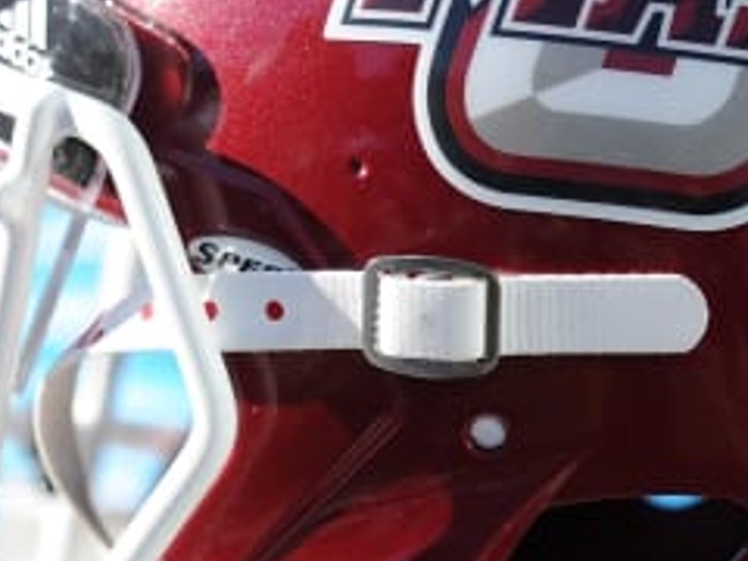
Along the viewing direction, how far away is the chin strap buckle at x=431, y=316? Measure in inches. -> Somewhere near 31.0 inches.
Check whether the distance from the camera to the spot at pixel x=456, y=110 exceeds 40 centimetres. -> yes
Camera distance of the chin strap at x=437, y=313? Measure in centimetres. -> That's 78.7 centimetres.
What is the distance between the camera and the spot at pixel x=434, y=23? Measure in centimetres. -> Roughly 79.3 centimetres.
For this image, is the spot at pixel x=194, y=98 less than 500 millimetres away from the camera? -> no
